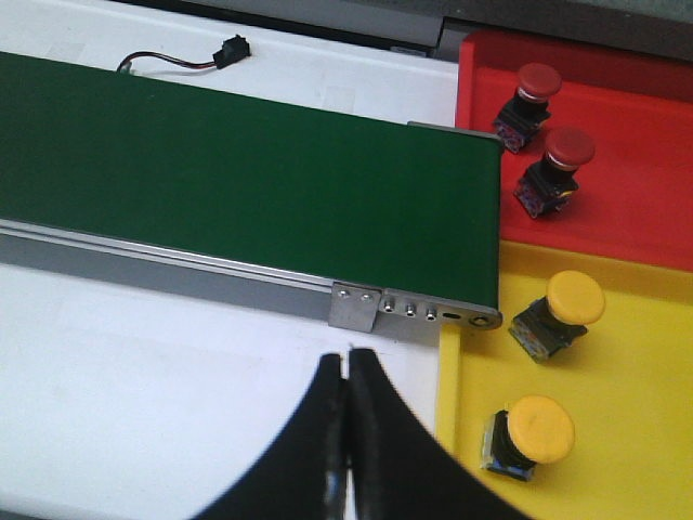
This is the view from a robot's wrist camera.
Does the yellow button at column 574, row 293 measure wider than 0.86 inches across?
Yes
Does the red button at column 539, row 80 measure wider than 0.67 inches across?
Yes
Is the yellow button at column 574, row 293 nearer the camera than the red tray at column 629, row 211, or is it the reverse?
yellow button
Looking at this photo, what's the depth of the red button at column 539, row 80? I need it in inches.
17.8
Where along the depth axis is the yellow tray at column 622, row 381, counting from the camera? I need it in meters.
0.400
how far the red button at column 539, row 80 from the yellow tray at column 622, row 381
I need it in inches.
9.8
